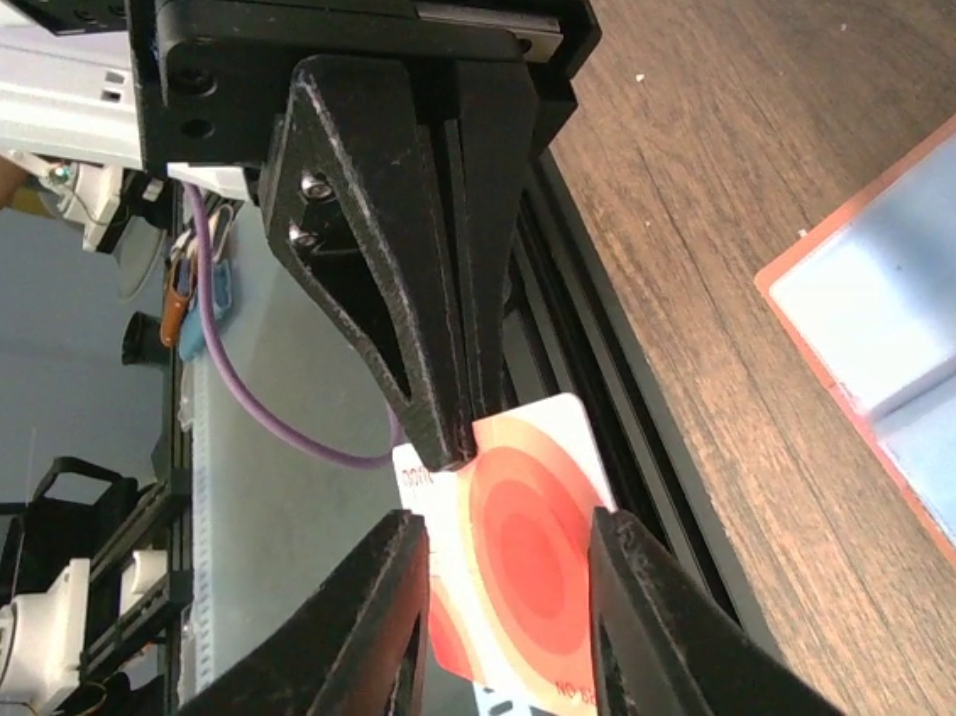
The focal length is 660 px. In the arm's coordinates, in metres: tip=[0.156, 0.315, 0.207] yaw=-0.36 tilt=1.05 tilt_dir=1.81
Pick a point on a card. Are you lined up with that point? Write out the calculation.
Card: pixel (508, 517)
Going straight down, the gripper lands at: (564, 549)
Error right in the image ≈ -0.016 m
Error up in the image ≈ 0.006 m
Image right, in the arm's axes = (cos(yaw), sin(yaw)) = (cos(-0.36), sin(-0.36)) = (0.936, -0.352)
Image up, in the arm's axes = (-sin(yaw), cos(yaw)) = (0.352, 0.936)
Move = error right × image right + error up × image up = -0.016 × (0.936, -0.352) + 0.006 × (0.352, 0.936) = (-0.013, 0.011) m
Goal = tip + move = (0.156, 0.315) + (-0.013, 0.011) = (0.143, 0.326) m
Length of the move = √((-0.013)² + 0.011²) = 0.017 m
Lined up (within 0.02 m)? 0.017 < 0.02, so yes
